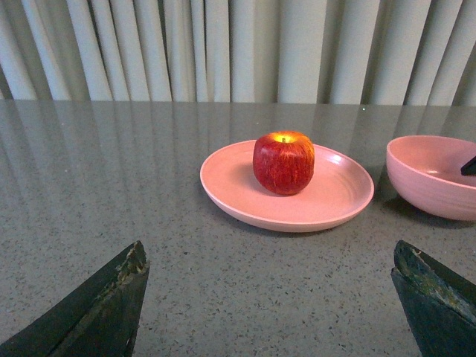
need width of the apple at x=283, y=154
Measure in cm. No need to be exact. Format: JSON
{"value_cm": 7}
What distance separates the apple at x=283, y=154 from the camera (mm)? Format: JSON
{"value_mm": 308}
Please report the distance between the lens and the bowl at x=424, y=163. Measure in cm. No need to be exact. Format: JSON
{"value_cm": 38}
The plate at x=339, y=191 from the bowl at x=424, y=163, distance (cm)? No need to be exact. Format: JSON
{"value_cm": 13}
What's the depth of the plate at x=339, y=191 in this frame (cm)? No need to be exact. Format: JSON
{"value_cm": 35}
